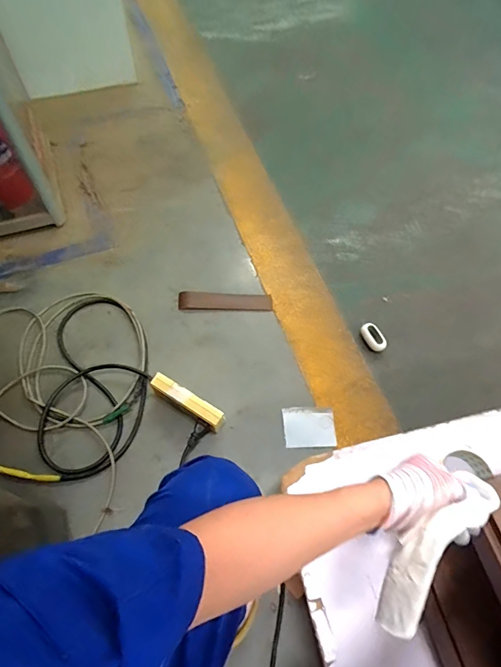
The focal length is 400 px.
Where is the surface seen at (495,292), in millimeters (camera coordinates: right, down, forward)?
(628, -105, 1023)

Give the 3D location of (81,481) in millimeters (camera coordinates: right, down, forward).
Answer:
(-356, 312, 838)

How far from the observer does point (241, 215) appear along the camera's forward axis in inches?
46.81

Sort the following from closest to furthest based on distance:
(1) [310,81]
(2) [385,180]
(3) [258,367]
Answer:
(3) [258,367]
(2) [385,180]
(1) [310,81]

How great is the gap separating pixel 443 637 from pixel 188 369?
66.9 cm

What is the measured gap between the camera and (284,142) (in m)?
1.42

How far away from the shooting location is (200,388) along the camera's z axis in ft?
3.06

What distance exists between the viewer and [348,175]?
1409 mm

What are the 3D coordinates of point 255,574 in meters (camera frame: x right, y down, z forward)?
(0.004, 0.198, 0.327)

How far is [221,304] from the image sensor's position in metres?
1.02

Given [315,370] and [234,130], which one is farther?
[234,130]

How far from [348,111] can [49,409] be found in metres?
1.46

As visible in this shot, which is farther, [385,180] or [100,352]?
[385,180]

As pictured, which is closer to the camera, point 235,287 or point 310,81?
point 235,287

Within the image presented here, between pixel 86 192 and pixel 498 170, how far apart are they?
4.544 ft

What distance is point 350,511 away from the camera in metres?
0.37

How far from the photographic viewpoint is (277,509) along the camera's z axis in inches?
13.93

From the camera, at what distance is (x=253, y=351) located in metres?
0.97

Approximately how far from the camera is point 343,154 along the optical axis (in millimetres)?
1446

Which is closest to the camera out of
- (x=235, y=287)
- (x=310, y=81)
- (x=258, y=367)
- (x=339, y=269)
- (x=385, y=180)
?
(x=258, y=367)

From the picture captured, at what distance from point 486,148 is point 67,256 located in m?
1.49

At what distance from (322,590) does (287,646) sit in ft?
0.72

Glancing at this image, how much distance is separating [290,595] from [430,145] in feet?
4.94
